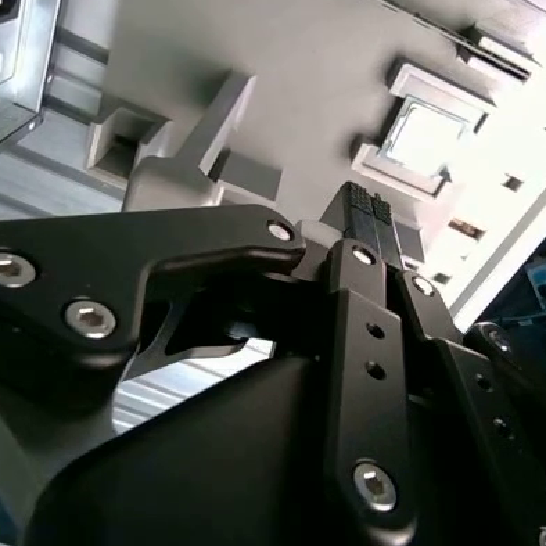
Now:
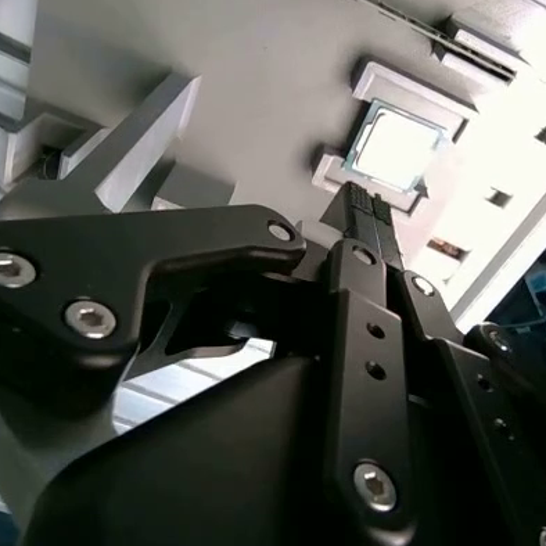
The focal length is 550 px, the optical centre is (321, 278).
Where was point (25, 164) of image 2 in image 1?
[101, 153]
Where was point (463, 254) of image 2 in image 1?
[480, 233]
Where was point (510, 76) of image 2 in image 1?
[525, 76]
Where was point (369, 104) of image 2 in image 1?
[403, 100]
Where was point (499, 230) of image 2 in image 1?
[511, 213]
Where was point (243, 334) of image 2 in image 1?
on the gripper
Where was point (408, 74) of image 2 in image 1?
[437, 74]
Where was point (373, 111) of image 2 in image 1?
[406, 106]
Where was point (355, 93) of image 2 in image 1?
[391, 90]
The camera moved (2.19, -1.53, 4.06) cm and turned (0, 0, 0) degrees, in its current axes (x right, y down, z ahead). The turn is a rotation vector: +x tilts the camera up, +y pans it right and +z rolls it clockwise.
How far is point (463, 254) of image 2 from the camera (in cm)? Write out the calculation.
In image 1: (480, 233)
Lens distortion: small
With the camera's turn undone = (480, 233) rotated by (0, 0, 0) degrees = (480, 233)
Parallax in y = 233 − 254 = -21 px
Pixels from centre = 233 − 278 = -45 px
Depth = (focal length × move down − pixels from centre × move ahead) ÷ parallax = (550 × (-1.53) − (-45) × 4.06) ÷ (-21) = (-841.5 − (-182.7)) ÷ (-21) = -658.8 ÷ (-21) = 31.4 cm
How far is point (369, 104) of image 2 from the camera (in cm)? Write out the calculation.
In image 1: (403, 100)
Lens distortion: small
With the camera's turn undone = (403, 100) rotated by (0, 0, 0) degrees = (403, 100)
Parallax in x = 403 − 369 = 34 px
Pixels from centre = 403 − 321 = 82 px
Depth = (focal length × move right − pixels from centre × move ahead) ÷ parallax = (550 × 2.19 − 82 × 4.06) ÷ 34 = (1204.5 − 332.92) ÷ 34 = 871.58 ÷ 34 = 25.6 cm
